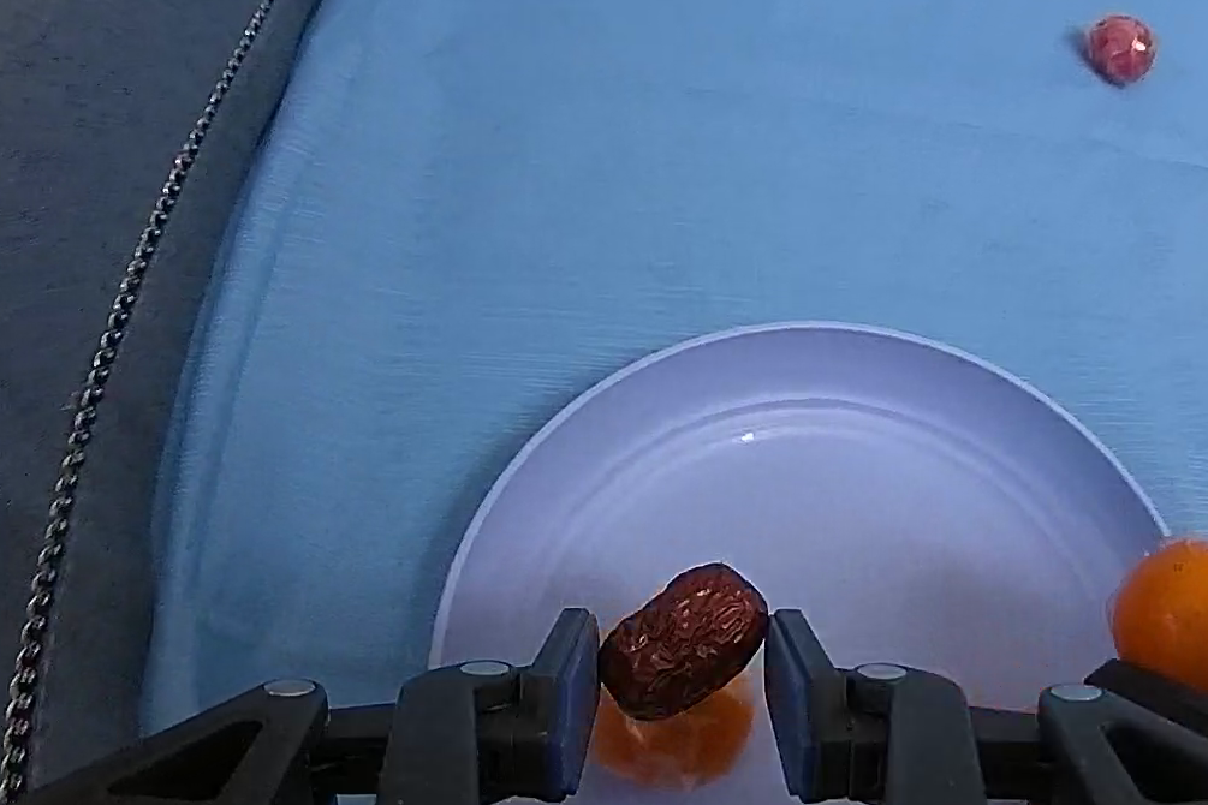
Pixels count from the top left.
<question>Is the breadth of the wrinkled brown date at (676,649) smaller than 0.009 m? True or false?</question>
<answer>False.</answer>
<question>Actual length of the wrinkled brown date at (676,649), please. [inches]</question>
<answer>1.2 in.</answer>
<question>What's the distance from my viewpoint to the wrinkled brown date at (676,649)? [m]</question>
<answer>0.143 m.</answer>
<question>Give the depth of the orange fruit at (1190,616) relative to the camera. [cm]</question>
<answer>15.2 cm.</answer>
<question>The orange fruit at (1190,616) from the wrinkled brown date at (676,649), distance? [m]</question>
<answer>0.101 m.</answer>
